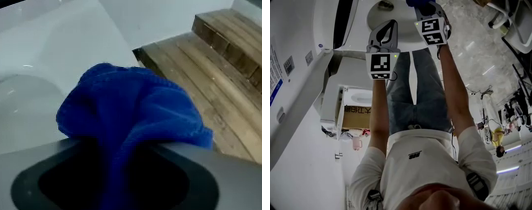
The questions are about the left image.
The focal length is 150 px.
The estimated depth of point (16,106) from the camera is 30.2cm.
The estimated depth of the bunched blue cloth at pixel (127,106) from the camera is 11.0cm.
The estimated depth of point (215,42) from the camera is 67.6cm.
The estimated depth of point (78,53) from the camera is 17.2cm.
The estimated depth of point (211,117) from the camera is 52.8cm.
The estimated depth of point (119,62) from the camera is 15.9cm.
